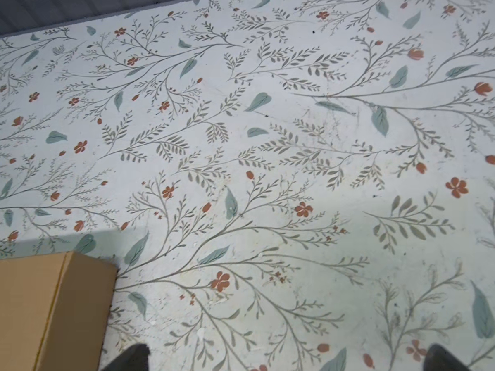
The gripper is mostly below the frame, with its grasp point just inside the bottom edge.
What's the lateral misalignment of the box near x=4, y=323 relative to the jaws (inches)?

8.0 to the left

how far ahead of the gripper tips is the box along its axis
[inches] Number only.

3.0

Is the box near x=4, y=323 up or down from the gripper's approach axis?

down

